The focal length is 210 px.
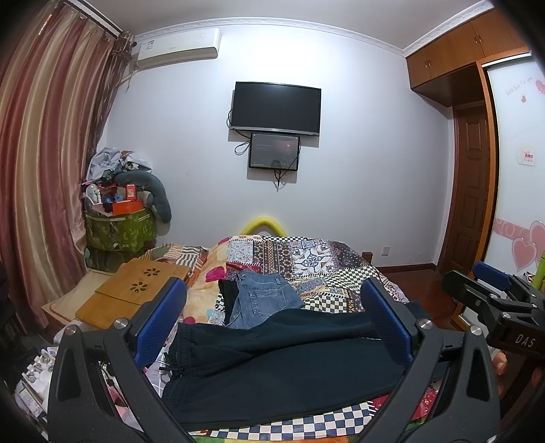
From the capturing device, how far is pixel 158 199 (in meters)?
1.570

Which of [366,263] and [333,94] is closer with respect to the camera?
[366,263]

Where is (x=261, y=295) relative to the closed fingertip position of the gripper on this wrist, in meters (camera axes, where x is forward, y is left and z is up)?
(0.568, 0.039, -0.232)

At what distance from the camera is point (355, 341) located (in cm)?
40.3

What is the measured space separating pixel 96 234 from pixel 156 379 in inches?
60.26

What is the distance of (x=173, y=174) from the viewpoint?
66.02 inches

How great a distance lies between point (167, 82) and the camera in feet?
4.825

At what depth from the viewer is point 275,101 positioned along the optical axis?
1.518m

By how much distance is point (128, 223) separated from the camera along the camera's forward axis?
1.294m

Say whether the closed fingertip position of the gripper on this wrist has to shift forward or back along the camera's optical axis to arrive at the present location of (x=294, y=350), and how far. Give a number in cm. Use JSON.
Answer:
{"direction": "forward", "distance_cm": 24.8}

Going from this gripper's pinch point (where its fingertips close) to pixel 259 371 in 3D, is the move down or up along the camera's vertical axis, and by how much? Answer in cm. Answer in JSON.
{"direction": "down", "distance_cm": 25.8}

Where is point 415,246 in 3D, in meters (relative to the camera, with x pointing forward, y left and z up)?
(2.002, -1.642, -0.309)

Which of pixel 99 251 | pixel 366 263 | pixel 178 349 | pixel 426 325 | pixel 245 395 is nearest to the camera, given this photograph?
pixel 426 325

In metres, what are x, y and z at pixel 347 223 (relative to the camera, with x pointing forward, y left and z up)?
(1.876, -0.693, -0.037)

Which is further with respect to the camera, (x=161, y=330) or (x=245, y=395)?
(x=245, y=395)

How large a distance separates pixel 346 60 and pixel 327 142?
3.004 feet

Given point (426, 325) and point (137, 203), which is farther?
point (137, 203)

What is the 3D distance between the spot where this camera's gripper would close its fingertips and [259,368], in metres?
0.330

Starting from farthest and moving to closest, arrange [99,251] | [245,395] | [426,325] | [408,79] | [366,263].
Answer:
[408,79]
[99,251]
[366,263]
[245,395]
[426,325]

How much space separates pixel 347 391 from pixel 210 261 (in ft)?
2.772

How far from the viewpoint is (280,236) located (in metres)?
1.824

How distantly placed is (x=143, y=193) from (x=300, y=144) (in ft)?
4.531

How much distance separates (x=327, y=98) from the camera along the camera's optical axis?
5.236 ft

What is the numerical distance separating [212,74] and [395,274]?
8.962ft

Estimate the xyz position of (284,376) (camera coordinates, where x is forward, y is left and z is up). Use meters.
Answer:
(0.305, -0.020, -0.288)

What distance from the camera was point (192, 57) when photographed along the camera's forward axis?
1395 millimetres

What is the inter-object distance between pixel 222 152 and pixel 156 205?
28.43 inches
